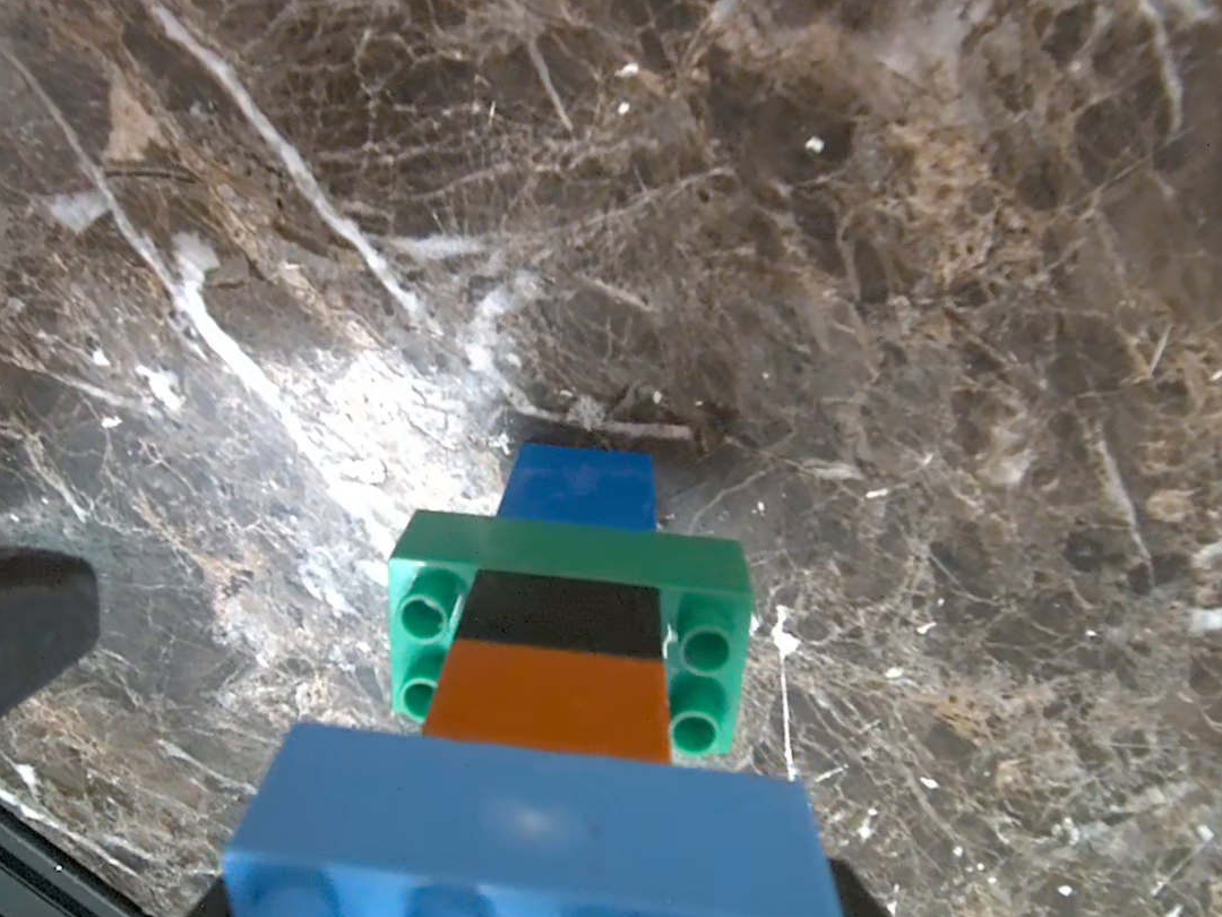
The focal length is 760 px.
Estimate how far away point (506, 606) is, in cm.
12.1
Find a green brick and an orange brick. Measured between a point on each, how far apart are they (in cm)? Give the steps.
Green brick: pixel (695, 570), depth ≈ 13.2 cm
Orange brick: pixel (522, 696), depth ≈ 10.3 cm
Offset in the image plane ≈ 3.2 cm
Depth offset = 13.2 − 10.3 = 2.9 cm
Distance = √(offset in the image plane² + depth offset²) = √(3.2² + 2.9²) = 4.3 cm
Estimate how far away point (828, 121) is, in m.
0.153
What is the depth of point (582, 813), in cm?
8.5
